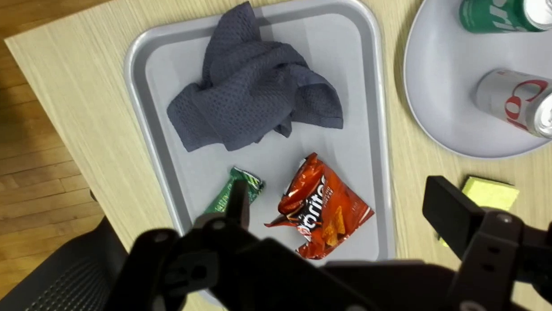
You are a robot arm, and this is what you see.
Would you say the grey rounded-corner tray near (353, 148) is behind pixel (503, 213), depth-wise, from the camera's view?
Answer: Yes
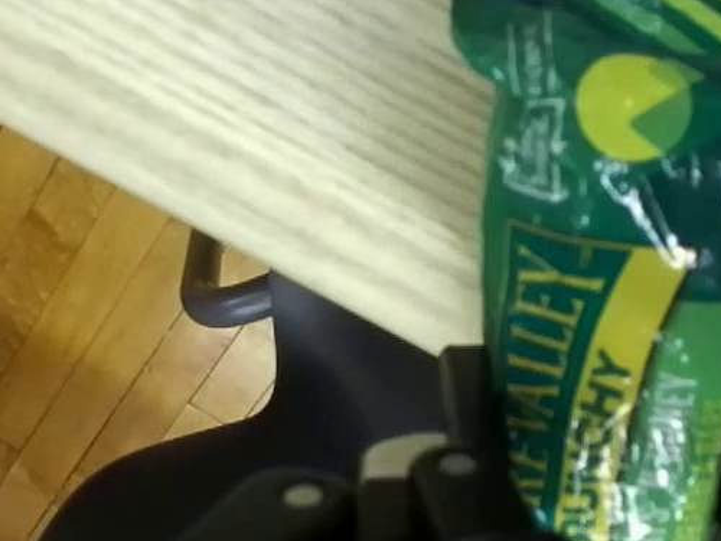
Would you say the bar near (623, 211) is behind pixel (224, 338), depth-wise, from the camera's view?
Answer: No
